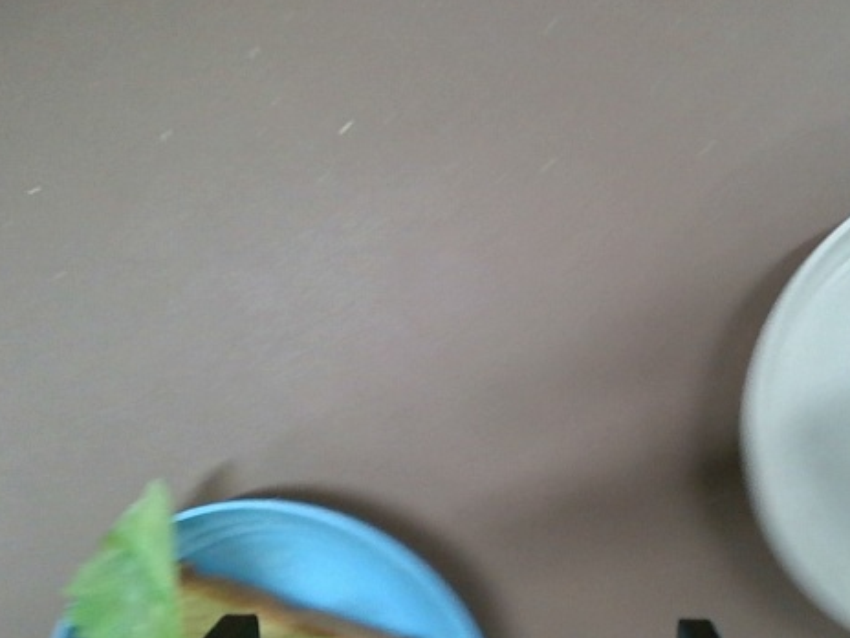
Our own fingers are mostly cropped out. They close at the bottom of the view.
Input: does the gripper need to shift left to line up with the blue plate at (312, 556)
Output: yes
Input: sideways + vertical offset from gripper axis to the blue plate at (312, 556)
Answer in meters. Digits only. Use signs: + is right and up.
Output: (-0.078, -0.034)
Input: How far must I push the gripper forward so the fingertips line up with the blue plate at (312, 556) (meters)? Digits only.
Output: 0.138
